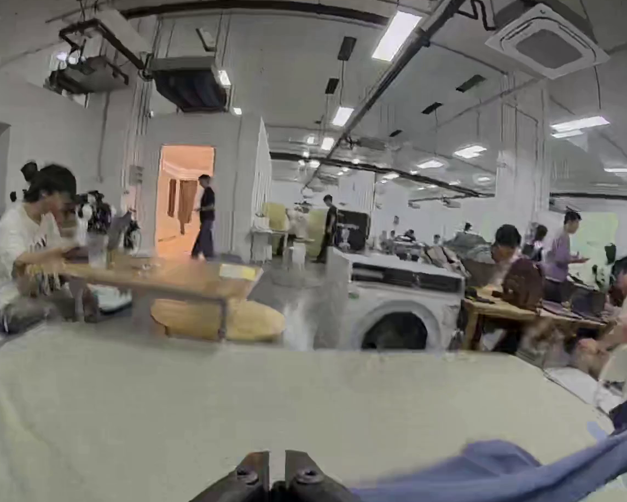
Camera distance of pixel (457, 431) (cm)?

59.5 cm

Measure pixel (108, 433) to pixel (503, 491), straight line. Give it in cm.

70.2 cm

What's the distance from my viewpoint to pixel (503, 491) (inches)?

13.5 in

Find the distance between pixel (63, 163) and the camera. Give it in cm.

396.3 cm

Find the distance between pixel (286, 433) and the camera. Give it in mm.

530 mm

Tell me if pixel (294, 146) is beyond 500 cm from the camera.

yep

